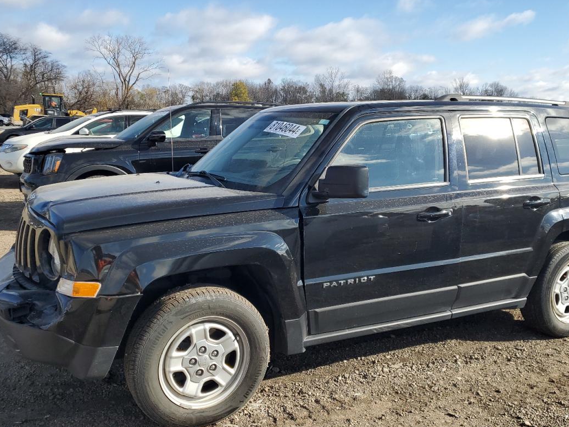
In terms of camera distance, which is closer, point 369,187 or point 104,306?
point 104,306

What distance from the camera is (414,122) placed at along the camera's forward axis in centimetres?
399

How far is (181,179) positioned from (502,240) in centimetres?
249

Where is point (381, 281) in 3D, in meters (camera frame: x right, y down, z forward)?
(0.65, 0.45, 3.71)

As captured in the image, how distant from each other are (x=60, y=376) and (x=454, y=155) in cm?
326

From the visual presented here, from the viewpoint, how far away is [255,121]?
178 inches

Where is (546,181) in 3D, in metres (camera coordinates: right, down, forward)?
(2.12, -0.26, 4.40)

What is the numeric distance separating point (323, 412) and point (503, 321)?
2439 mm

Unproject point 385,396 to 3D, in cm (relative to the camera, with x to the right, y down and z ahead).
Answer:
(67, 122, 367)

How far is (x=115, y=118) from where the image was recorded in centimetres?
1284

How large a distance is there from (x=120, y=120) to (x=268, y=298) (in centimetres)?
1045

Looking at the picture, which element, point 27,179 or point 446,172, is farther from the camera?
point 27,179

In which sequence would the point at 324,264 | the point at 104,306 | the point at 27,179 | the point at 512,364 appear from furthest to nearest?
the point at 27,179 → the point at 512,364 → the point at 324,264 → the point at 104,306

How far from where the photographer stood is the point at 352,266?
3.60 meters

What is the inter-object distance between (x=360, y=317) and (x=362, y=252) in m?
0.45

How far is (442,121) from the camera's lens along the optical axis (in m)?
4.08

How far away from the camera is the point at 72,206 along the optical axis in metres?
3.32

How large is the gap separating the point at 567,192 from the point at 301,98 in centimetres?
455

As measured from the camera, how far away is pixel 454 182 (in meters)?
4.00

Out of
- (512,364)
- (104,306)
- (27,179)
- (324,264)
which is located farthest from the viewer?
(27,179)

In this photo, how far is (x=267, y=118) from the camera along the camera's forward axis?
4.44m

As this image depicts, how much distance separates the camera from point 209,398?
3281mm

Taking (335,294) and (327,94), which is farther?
(327,94)
